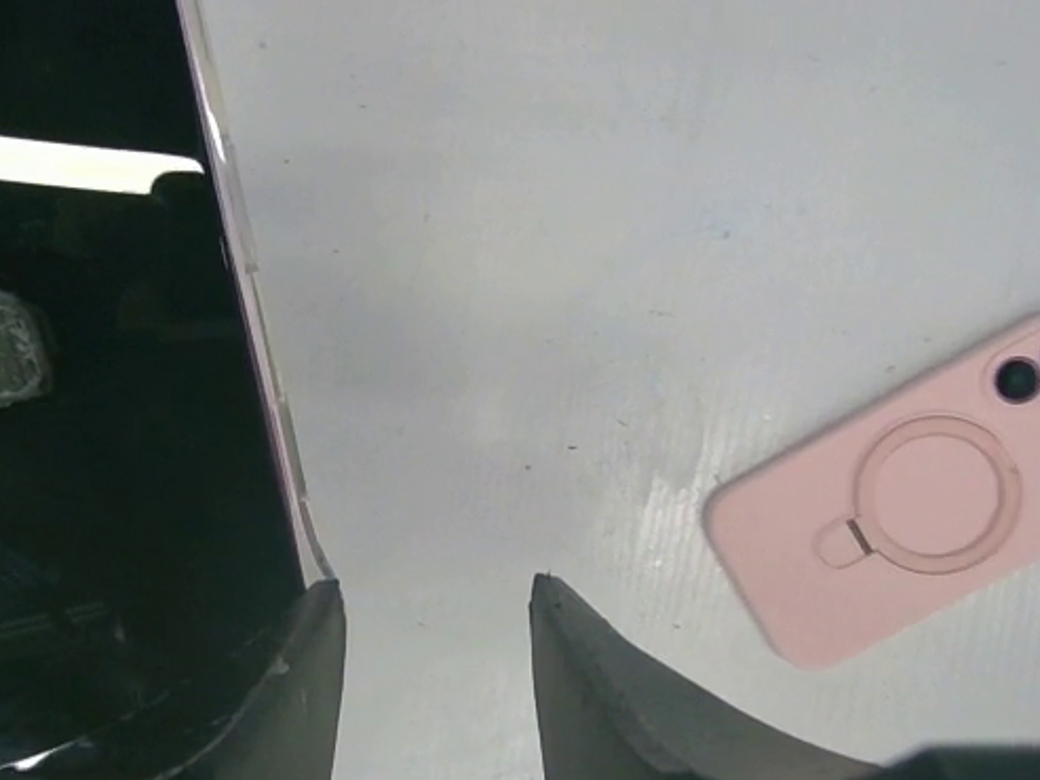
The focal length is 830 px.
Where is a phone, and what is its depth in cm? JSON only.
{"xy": [973, 473], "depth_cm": 28.9}
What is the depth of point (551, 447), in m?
0.315
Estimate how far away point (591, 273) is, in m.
0.310
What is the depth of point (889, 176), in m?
0.294
